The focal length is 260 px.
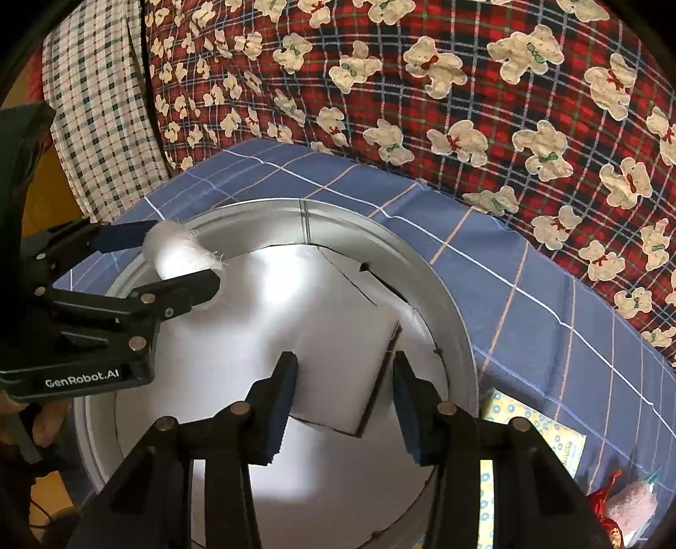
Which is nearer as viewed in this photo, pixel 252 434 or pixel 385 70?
pixel 252 434

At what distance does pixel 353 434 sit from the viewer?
12.9 cm

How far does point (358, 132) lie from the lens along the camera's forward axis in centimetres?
32.8

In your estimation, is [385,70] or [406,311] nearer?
[406,311]

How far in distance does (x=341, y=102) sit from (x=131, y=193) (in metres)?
0.84

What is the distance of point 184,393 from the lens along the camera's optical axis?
0.15 meters

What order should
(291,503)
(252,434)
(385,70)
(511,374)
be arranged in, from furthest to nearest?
(385,70) → (511,374) → (291,503) → (252,434)

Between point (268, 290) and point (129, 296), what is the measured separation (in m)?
0.13

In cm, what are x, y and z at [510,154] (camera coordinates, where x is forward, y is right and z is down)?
(21.7, 18.7, -13.6)

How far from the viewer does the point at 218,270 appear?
137 mm

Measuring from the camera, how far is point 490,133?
0.705 ft

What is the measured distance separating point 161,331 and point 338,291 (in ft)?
0.53

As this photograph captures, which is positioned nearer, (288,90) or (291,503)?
(291,503)

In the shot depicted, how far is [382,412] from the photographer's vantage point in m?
0.13

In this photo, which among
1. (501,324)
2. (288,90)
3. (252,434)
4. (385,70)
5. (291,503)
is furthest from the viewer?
(288,90)

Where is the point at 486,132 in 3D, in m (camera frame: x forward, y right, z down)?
(0.218, 0.159, -0.157)

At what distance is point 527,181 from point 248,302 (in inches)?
12.50

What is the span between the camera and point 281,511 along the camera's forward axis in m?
0.10

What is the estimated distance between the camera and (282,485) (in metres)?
0.12

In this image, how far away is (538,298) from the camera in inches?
8.48

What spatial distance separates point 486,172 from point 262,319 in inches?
11.30

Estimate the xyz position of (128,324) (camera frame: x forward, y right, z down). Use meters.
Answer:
(0.076, -0.082, 0.018)

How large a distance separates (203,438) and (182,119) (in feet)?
2.72
